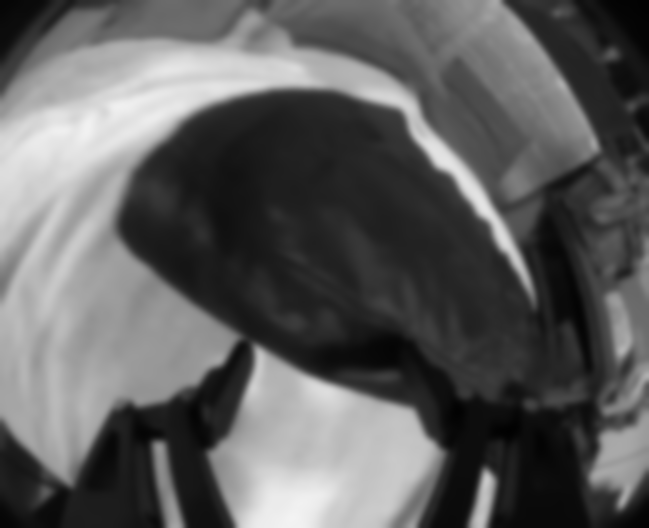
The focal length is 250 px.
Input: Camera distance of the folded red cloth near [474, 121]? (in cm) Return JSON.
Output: {"estimate_cm": 57.0}
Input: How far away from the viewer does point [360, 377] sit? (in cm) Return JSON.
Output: {"estimate_cm": 11.7}
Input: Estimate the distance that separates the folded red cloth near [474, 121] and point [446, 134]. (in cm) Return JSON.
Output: {"estimate_cm": 14.9}
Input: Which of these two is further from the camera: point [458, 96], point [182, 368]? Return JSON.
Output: {"estimate": "point [458, 96]"}
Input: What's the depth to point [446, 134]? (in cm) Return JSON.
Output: {"estimate_cm": 57.3}
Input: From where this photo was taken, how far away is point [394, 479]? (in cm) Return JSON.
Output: {"estimate_cm": 15.1}
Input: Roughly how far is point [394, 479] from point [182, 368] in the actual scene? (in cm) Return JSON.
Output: {"estimate_cm": 18.3}
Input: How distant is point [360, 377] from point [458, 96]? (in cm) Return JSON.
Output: {"estimate_cm": 87.5}
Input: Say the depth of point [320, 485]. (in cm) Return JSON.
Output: {"estimate_cm": 12.5}
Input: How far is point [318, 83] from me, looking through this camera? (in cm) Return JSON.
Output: {"estimate_cm": 32.8}
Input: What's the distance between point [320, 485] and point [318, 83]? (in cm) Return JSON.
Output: {"estimate_cm": 51.3}
